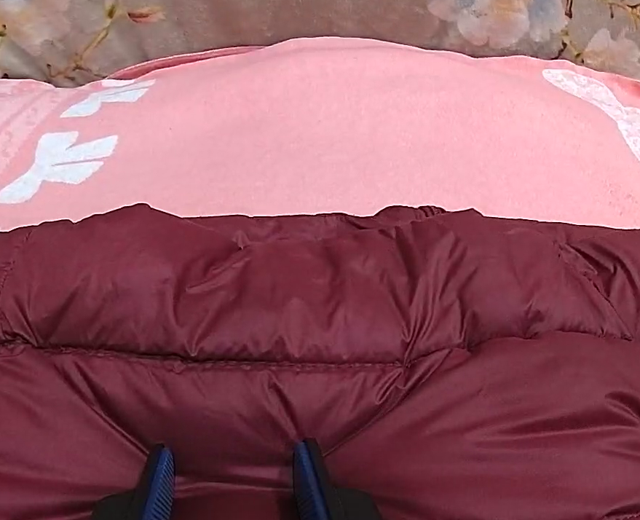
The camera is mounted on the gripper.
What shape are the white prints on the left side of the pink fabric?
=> Fan-like, with splayed segments
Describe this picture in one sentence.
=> Two dark gripper fingers with blue pads reach over a shiny maroon quilted item, with pink printed fabric and a floral cloth beyond it.
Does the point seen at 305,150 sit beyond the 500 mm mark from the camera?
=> no
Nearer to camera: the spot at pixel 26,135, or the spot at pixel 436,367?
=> the spot at pixel 436,367
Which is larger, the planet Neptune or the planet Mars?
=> Neptune is larger than Mars.
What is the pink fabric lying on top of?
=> The pink fabric is lying on a floral-patterned cloth.
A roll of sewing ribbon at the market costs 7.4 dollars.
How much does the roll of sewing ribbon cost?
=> 7.4 dollars
